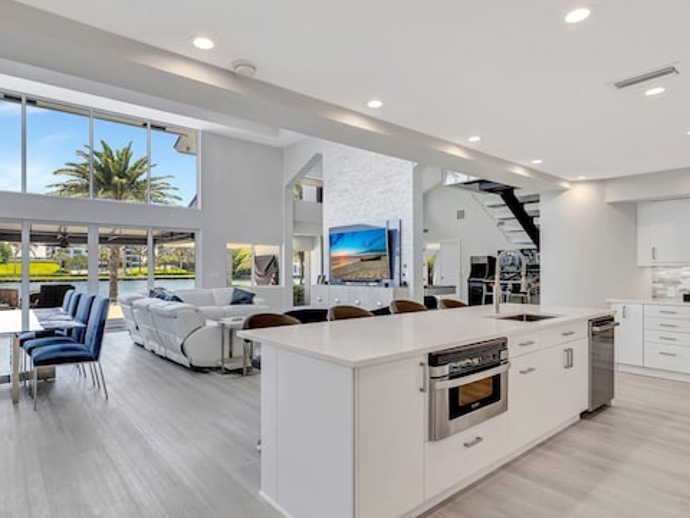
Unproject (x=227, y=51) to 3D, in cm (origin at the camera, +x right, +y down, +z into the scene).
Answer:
(-68, -120, 255)

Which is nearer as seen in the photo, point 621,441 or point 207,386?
point 621,441

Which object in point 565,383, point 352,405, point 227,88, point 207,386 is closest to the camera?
point 352,405

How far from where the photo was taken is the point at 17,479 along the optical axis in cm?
250

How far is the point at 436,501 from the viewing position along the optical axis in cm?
227

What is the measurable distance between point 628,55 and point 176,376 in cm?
495

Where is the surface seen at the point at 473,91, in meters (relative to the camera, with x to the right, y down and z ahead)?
(0.90, -1.17, 3.11)

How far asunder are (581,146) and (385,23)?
9.79ft

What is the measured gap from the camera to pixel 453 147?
4.42 metres

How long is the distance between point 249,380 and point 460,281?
8641 mm

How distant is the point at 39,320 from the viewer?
474 centimetres

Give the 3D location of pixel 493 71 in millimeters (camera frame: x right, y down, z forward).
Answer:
(939, -1184, 2808)

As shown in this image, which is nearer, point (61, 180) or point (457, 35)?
point (457, 35)

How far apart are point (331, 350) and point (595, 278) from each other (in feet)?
16.4

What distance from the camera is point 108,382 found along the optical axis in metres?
4.66

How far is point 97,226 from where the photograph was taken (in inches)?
337

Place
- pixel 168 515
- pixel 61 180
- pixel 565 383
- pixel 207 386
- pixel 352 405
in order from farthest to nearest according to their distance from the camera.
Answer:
pixel 61 180 → pixel 207 386 → pixel 565 383 → pixel 168 515 → pixel 352 405

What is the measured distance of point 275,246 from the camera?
35.8 ft

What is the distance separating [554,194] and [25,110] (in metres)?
9.20

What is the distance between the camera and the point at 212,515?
2173 mm

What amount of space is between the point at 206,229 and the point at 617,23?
881 centimetres

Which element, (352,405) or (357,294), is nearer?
(352,405)

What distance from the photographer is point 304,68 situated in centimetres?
277
